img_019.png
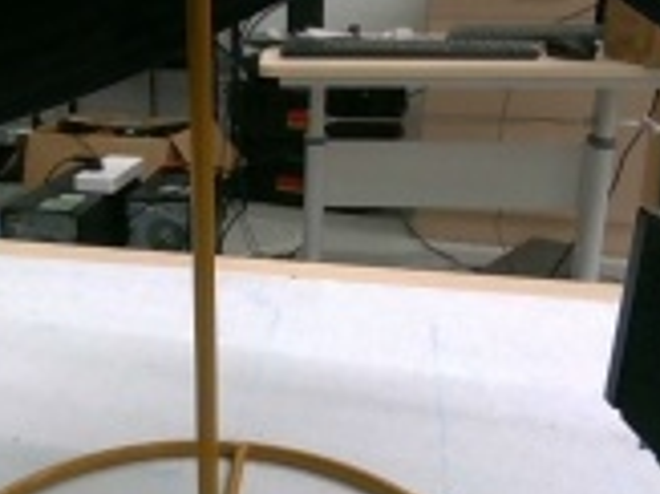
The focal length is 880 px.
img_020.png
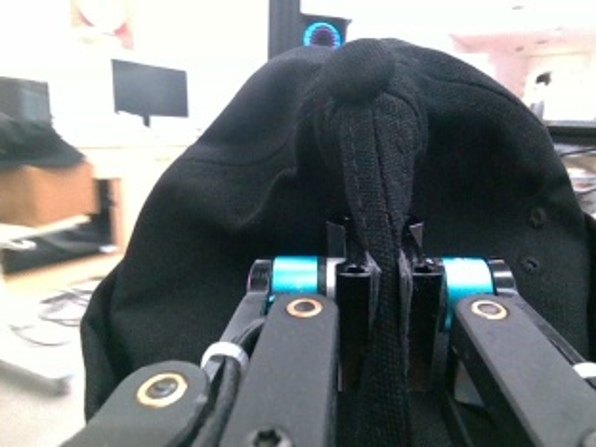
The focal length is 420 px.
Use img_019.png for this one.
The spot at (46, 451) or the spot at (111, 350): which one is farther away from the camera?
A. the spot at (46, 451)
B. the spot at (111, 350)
B
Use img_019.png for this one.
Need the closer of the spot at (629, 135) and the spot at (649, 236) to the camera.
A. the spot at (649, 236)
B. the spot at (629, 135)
A
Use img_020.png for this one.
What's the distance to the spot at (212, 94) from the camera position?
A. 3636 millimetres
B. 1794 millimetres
A
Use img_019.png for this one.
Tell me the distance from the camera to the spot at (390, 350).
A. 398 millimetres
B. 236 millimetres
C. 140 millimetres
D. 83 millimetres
A
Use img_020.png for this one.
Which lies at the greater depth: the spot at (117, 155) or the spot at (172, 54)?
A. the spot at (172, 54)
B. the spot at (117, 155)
A
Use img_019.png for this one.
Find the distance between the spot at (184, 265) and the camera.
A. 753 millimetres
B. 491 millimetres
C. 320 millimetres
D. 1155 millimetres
B
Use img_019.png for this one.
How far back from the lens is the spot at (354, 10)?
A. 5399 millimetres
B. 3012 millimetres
B
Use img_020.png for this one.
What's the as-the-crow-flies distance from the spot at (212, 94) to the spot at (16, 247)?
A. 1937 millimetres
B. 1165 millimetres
A
